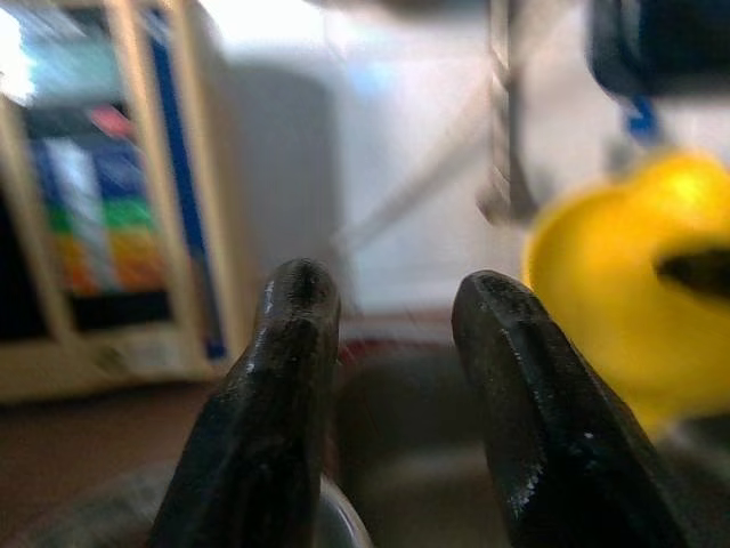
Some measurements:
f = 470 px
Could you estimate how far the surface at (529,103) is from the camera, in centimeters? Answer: It's about 49.4 centimeters away.
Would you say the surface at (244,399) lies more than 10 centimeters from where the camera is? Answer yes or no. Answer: no
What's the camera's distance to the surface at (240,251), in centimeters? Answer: Its depth is about 38.2 centimeters.
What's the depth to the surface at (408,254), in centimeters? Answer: Depth: 52.1 centimeters.
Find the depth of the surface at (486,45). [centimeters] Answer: The depth is 47.8 centimeters.
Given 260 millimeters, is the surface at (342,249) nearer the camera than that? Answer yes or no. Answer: no
